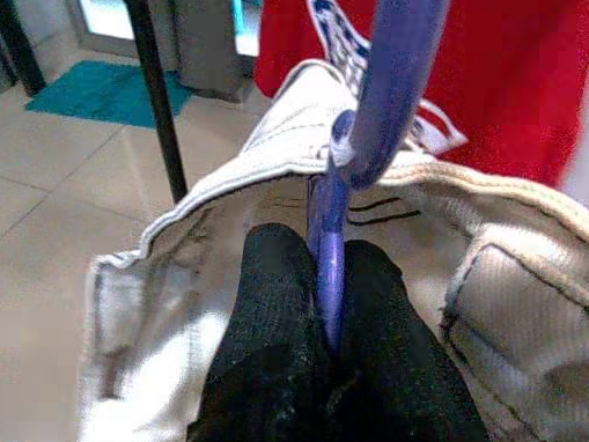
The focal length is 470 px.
* **point column 571, row 97 distance to camera:** 30.9 cm
* **point column 204, row 303 z-depth:** 13.4 cm
* **additional distance point column 542, row 105 beyond point column 214, row 191:** 21.9 cm
* **point column 256, row 295 or point column 515, row 425 in front:** point column 256, row 295
* **depth reading for point column 581, row 341:** 8.2 cm
* **est. distance point column 204, row 303 to point column 515, row 425:** 8.1 cm
